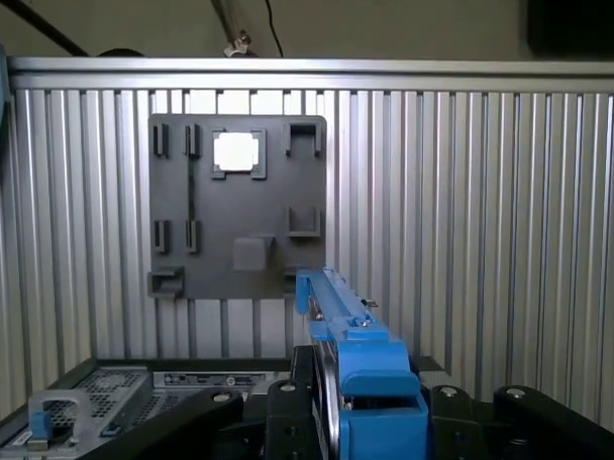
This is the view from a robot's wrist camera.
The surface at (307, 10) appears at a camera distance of 1259 millimetres.
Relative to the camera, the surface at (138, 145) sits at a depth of 466 millimetres.
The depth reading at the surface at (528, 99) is 482 millimetres.
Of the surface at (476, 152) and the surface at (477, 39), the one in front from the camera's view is the surface at (476, 152).
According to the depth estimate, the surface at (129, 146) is 466 millimetres from the camera.
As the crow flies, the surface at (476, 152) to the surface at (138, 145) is 405 millimetres.
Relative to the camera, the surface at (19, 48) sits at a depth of 1256 millimetres.
